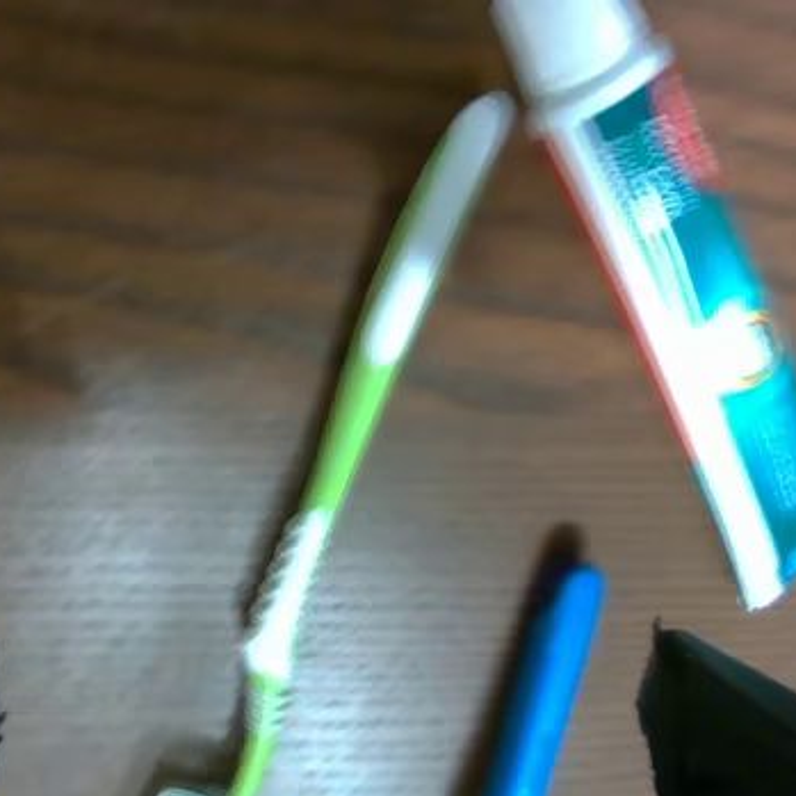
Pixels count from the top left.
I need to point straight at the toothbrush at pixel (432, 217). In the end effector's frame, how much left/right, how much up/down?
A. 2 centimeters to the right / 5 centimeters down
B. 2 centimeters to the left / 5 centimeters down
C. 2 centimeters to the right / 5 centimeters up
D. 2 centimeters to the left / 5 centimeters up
C
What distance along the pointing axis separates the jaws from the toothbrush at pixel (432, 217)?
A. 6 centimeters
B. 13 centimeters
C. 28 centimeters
A
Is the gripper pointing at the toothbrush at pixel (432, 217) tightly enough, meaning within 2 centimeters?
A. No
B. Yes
A
